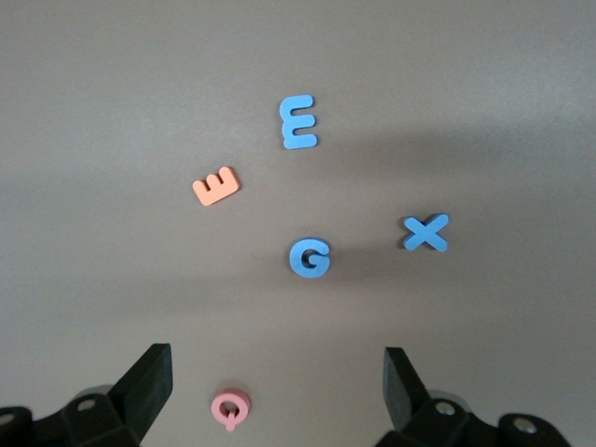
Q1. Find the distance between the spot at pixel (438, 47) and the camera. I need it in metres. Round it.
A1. Around 0.25 meters.

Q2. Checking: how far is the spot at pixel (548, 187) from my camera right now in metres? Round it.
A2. Approximately 0.27 meters.

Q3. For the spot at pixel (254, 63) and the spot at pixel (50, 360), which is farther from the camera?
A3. It's the spot at pixel (50, 360).

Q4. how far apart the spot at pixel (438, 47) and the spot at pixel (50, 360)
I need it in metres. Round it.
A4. approx 0.41 meters

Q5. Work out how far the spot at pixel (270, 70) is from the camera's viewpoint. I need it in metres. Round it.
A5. Its depth is about 0.26 meters.

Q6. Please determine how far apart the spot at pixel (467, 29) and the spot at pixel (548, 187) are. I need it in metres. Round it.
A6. About 0.13 meters apart.

